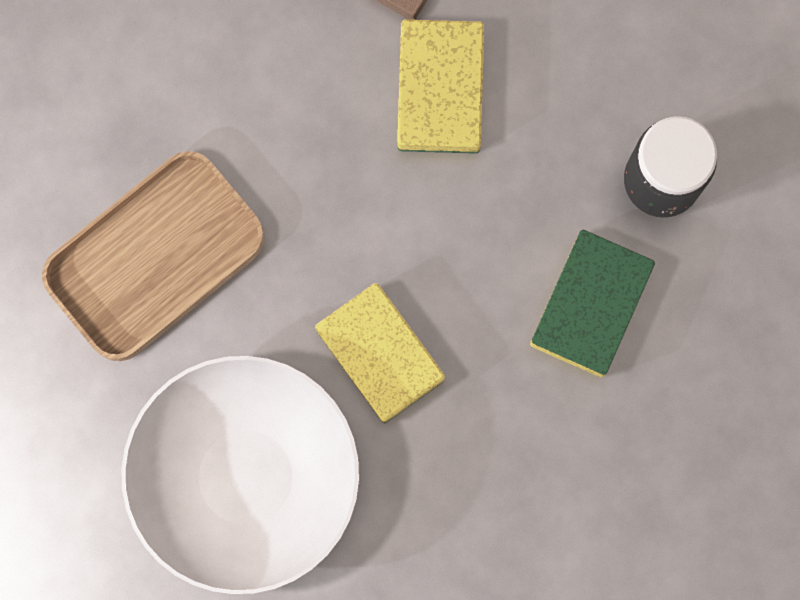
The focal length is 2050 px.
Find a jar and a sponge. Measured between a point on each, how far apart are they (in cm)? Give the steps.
Jar: at (670, 166), depth ≈ 157.9 cm
Sponge: at (440, 86), depth ≈ 166.9 cm
Gap in the image plane ≈ 19.0 cm
Depth gap = 166.9 - 157.9 = 9.0 cm
Total distance = sqrt(gap in the image plane^2 + depth gap^2) = sqrt(19.0^2 + 9.0^2) = 21.0 cm
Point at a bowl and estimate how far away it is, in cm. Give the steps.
Location: (240, 475)
Edges: (122, 475), (358, 475)
Apparent size = 358 - 122 = 236 px
True size ≈ 18.5 cm
Depth = focal length * true size / apparent size = 2050 * 18.5 / 236 = 160.7 cm
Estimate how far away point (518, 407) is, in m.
1.662
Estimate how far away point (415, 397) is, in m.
1.636
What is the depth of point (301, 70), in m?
1.701
